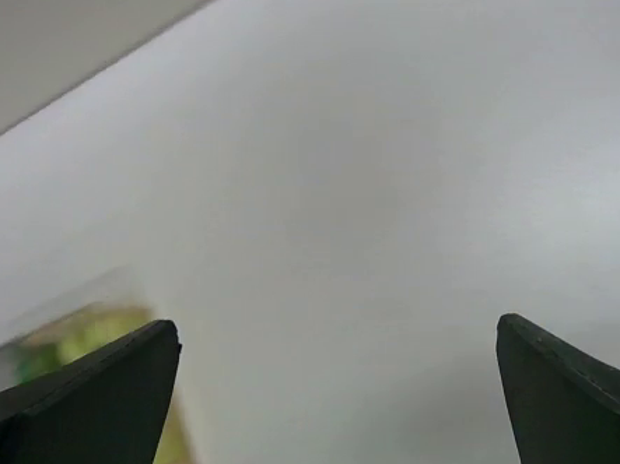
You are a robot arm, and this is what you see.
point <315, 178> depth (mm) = 423
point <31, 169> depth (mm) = 548
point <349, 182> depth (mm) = 411
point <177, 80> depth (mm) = 482
